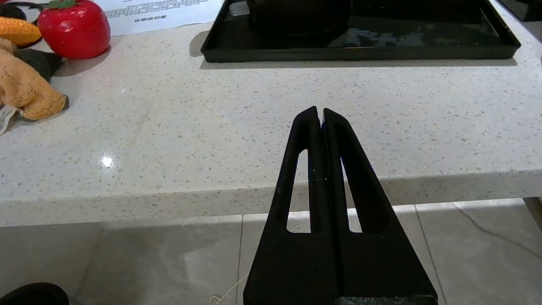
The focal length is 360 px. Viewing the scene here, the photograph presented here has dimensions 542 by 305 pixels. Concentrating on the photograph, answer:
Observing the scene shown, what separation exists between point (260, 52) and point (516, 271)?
1070 mm

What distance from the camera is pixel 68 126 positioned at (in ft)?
1.232

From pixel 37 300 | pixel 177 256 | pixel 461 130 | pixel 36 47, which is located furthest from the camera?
pixel 177 256

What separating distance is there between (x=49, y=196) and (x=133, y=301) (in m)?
0.932

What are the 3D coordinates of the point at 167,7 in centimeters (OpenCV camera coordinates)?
(-15.9, -22.3, 55.3)

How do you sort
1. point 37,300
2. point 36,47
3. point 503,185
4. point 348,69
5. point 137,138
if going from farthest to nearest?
point 37,300 > point 36,47 > point 348,69 > point 137,138 > point 503,185

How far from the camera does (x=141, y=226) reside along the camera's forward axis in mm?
1288

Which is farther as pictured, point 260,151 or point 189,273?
point 189,273

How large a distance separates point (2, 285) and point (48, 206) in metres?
0.778

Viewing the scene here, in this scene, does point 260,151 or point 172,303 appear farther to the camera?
point 172,303

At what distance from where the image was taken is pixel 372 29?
0.446 metres

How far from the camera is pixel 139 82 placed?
1.374ft

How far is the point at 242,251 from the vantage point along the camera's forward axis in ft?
3.869

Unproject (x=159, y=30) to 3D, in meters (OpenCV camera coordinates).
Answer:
(-0.155, -0.171, 0.503)

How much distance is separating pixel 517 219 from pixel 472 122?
1.042 m

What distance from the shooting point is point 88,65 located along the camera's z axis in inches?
17.88

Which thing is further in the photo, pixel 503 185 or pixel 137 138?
pixel 137 138

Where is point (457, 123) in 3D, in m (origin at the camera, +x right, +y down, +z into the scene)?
(0.172, -0.027, 0.322)

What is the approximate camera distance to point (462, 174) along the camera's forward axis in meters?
0.284

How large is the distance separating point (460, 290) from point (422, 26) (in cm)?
88.2

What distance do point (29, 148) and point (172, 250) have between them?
91.8 centimetres

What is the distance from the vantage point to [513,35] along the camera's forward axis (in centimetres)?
38.0

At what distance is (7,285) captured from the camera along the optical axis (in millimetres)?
908
